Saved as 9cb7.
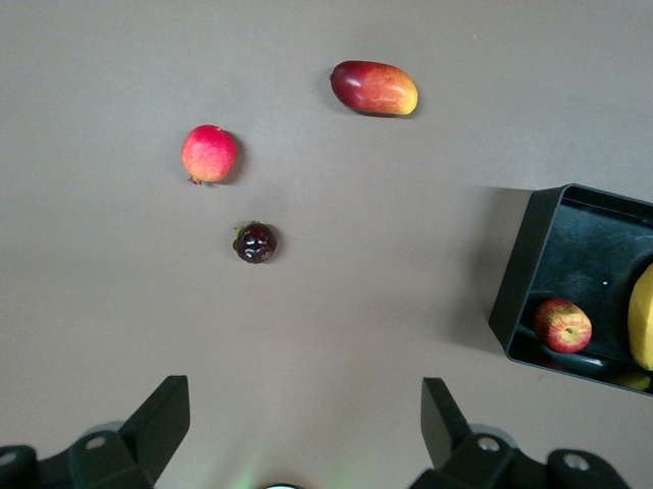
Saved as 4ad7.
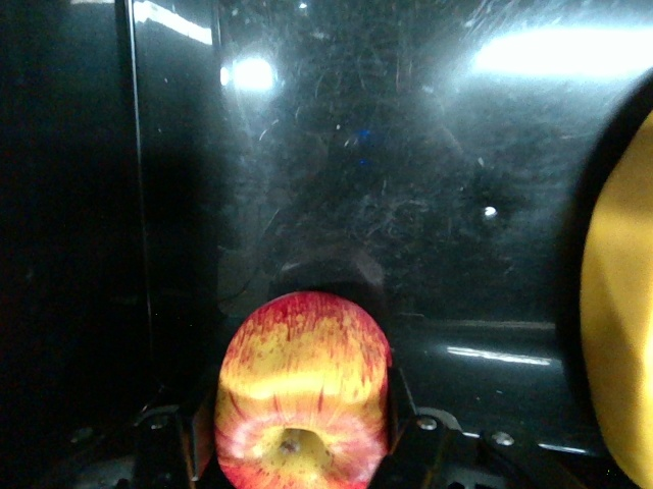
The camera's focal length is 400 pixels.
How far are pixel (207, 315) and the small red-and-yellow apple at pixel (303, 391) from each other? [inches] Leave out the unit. 3.3
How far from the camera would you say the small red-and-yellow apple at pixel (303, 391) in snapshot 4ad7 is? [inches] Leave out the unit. 4.9
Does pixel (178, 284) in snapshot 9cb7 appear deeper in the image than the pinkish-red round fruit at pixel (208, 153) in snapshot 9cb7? Yep.
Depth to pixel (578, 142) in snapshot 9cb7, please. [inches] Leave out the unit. 22.4
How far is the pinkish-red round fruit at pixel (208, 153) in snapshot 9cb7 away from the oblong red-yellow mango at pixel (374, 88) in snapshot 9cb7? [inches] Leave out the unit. 9.4
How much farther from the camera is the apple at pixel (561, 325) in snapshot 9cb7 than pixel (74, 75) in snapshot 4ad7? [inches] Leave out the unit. 16.3
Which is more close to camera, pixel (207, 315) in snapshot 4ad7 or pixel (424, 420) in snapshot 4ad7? pixel (424, 420) in snapshot 4ad7
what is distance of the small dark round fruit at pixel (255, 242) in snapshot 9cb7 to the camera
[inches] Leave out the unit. 22.5
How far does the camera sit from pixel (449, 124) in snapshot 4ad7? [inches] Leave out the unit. 5.9
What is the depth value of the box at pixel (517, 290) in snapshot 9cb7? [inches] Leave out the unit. 21.2
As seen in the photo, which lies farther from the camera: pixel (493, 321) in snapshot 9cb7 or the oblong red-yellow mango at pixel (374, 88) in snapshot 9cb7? pixel (493, 321) in snapshot 9cb7
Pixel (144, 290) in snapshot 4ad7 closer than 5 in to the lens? Nope.
